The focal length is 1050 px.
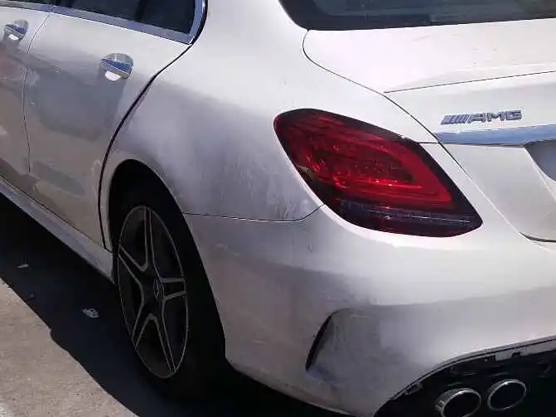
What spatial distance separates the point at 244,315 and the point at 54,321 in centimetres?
160

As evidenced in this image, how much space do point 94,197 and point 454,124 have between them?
5.13ft

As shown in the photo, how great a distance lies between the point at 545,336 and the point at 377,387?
1.50ft

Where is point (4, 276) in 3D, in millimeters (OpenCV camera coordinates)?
(-1250, 312, 4849)

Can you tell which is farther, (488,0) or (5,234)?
(5,234)

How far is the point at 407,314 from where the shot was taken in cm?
261

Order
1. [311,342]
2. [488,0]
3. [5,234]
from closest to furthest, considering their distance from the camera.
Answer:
[311,342], [488,0], [5,234]

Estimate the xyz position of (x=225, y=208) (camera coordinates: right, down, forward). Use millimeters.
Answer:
(-145, 1, 2948)

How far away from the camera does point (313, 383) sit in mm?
2838

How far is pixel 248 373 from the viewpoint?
3074 mm

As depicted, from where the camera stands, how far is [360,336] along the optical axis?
268 centimetres

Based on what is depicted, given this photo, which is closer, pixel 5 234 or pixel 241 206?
pixel 241 206

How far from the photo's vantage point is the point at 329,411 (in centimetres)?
326

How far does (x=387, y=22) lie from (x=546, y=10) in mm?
630

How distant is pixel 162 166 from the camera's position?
3.23 m

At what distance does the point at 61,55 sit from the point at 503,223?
6.69 feet

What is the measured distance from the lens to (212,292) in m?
3.11

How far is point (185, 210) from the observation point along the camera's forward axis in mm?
3116

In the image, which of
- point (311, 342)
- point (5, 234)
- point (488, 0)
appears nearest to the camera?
point (311, 342)

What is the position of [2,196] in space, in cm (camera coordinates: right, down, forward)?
(-154, -7, 592)

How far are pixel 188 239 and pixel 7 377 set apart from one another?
44.6 inches

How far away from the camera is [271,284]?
283 centimetres
